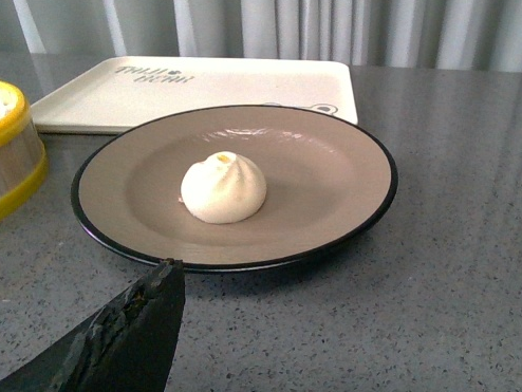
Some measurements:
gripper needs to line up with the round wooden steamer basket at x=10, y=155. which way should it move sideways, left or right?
left
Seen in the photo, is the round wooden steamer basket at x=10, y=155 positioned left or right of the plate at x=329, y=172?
left
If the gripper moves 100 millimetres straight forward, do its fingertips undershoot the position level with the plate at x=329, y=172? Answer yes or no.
yes
